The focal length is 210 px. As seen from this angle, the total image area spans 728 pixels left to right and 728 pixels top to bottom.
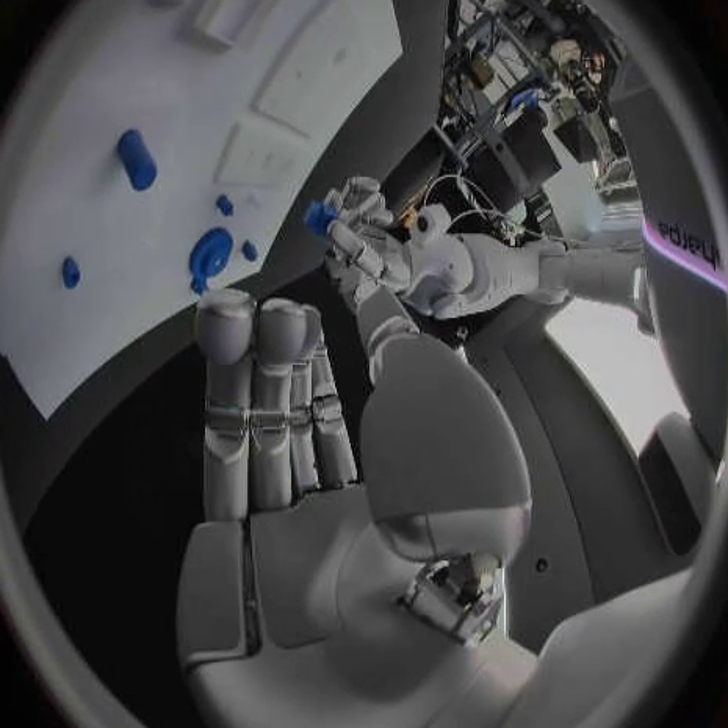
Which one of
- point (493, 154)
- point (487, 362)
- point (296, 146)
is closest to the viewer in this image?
point (296, 146)

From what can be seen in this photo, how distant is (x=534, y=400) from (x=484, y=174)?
141.9 cm

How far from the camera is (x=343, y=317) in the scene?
1265 mm

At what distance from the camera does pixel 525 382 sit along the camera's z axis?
5.161 ft

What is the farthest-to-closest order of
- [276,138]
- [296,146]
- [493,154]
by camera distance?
[493,154] → [296,146] → [276,138]

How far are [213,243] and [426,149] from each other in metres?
1.191

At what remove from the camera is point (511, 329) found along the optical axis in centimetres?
205.8

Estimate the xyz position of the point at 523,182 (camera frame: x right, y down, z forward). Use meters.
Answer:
(0.779, -0.699, 0.704)

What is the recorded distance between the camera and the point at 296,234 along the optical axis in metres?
0.399

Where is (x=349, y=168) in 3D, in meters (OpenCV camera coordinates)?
(-0.026, -0.312, 0.350)

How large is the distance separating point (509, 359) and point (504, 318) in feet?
2.027

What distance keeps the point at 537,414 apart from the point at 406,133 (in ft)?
5.731

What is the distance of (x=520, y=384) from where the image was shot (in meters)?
1.605

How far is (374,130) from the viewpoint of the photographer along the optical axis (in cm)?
29.4

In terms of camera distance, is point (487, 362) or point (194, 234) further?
point (487, 362)

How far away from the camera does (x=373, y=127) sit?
0.926 feet

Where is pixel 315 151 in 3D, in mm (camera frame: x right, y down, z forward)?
(-64, -233, 226)

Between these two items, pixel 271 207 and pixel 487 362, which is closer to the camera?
pixel 271 207

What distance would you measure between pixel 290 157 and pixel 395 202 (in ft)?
4.182

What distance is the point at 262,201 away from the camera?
0.731 feet

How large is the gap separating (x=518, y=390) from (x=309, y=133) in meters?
2.059

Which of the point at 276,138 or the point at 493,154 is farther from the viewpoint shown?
the point at 493,154

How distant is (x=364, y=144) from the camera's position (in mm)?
312
